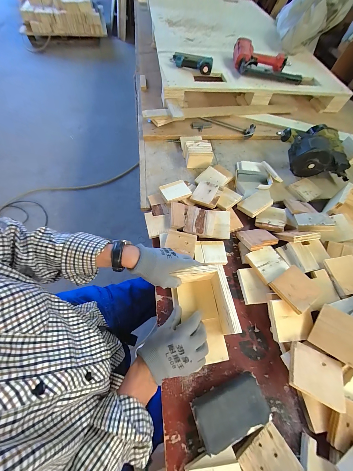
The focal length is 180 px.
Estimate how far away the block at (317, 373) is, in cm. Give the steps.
Opposite edges: (292, 342), (344, 413)
Actual size across the line of sight ≈ 17.2 cm
Size in pixels = √((344 − 292)² + (413 − 342)²) = 88 px
Depth = focal length × actual size ÷ size in pixels = 180 × 17.2 ÷ 88 = 35.2 cm
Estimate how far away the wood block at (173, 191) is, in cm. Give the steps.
Opposite edges: (162, 196), (188, 188)
Actual size across the line of sight ≈ 9.3 cm
Size in pixels = √((188 − 162)² + (196 − 188)²) = 27 px
Depth = focal length × actual size ÷ size in pixels = 180 × 9.3 ÷ 27 = 62.0 cm
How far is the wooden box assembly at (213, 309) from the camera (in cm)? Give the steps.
Opposite edges: (192, 267), (220, 362)
Actual size across the line of sight ≈ 21.7 cm
Size in pixels = √((220 − 192)² + (362 − 267)²) = 99 px
Depth = focal length × actual size ÷ size in pixels = 180 × 21.7 ÷ 99 = 39.5 cm
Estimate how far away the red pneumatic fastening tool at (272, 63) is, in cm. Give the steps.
Opposite edges: (234, 63), (302, 76)
Actual size across the line of sight ≈ 33.8 cm
Size in pixels = √((302 − 234)² + (76 − 63)²) = 69 px
Depth = focal length × actual size ÷ size in pixels = 180 × 33.8 ÷ 69 = 88.2 cm
